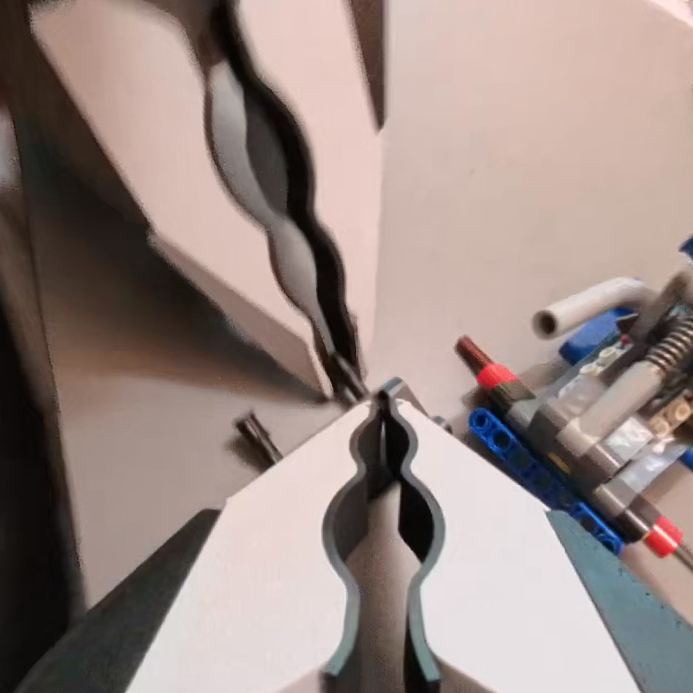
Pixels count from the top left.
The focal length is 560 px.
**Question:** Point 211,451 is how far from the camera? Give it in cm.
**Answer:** Around 16 centimetres.

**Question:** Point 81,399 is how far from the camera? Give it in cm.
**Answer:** Around 16 centimetres.

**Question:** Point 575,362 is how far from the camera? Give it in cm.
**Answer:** Around 17 centimetres.

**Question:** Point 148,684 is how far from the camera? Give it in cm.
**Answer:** Around 6 centimetres.

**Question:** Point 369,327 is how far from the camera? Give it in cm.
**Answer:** Around 17 centimetres.

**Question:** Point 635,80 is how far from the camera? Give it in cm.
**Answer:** Around 26 centimetres.

